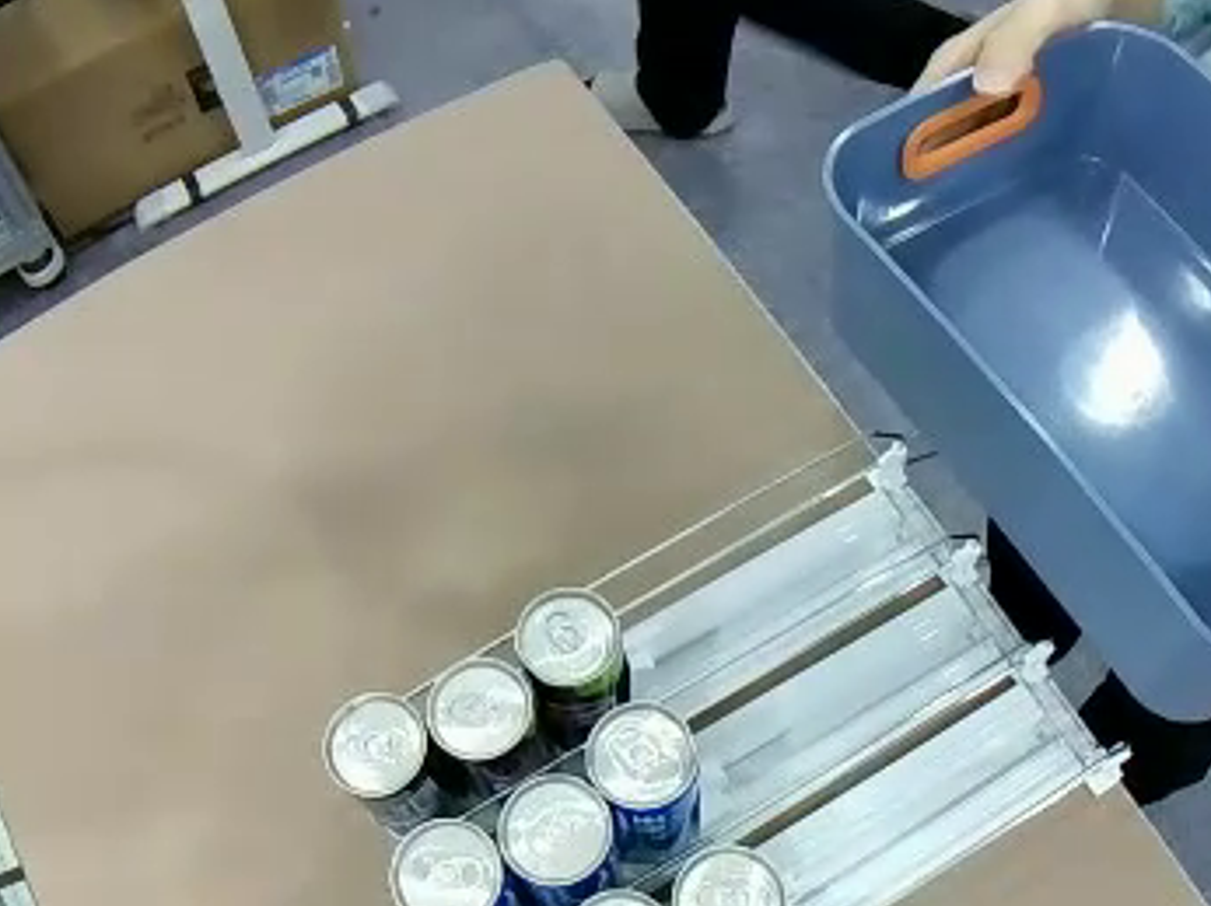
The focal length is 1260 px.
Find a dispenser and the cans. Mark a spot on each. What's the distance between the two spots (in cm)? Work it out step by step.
Dispenser: pixel (862, 638), depth ≈ 74.9 cm
Cans: pixel (533, 827), depth ≈ 55.8 cm
Offset across the image ≈ 18.3 cm
Depth offset = 74.9 − 55.8 = 19.1 cm
Distance = √(offset across the image² + depth offset²) = √(18.3² + 19.1²) = 26.5 cm
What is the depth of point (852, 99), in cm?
201.0
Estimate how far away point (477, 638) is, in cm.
73.9
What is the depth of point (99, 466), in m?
0.768
